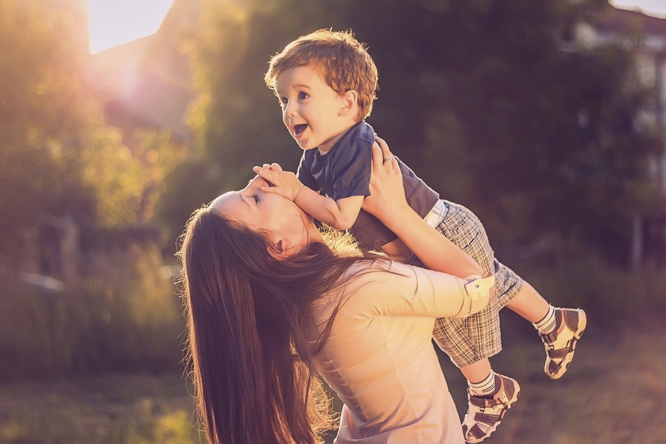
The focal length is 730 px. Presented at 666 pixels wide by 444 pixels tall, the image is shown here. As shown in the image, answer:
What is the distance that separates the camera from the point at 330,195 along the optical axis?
259 centimetres

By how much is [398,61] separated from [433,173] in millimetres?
1466

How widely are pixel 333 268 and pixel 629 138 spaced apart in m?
9.04

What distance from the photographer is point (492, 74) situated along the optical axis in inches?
355

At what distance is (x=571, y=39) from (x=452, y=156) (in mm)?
2864

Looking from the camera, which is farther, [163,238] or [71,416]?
[163,238]

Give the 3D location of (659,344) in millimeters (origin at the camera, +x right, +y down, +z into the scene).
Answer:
(3835, 1438, 8578)

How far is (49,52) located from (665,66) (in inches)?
533

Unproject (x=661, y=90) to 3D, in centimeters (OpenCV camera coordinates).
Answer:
(729, -293, 1617)

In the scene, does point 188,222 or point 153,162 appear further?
point 153,162

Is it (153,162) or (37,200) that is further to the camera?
(153,162)

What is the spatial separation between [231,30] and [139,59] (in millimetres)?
17048

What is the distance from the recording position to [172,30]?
75.0ft

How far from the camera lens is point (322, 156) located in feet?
8.82

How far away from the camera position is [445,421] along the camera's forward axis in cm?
205

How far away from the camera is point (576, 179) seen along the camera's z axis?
9.91 metres

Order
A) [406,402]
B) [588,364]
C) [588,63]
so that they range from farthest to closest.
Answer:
[588,63] → [588,364] → [406,402]

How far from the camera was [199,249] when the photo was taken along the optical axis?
2113 mm

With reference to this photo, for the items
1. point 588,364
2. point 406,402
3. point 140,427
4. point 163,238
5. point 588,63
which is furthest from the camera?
point 163,238

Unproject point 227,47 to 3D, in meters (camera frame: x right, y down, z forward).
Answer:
(-1.41, -2.32, 9.71)

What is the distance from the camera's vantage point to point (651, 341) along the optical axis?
28.6 feet

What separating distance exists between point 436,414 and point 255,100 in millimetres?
7860

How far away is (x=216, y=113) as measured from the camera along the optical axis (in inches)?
395
